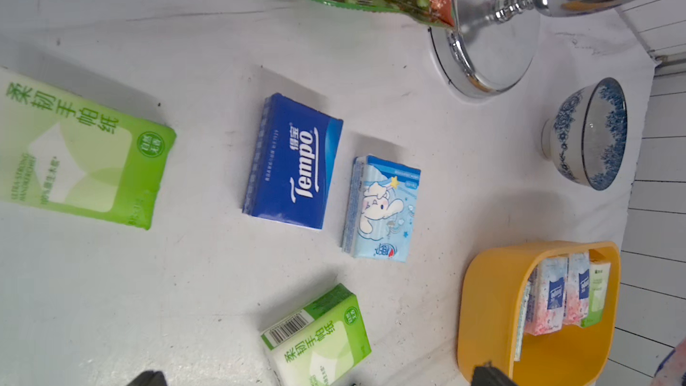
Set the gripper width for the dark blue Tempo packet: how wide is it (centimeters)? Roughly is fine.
5 cm
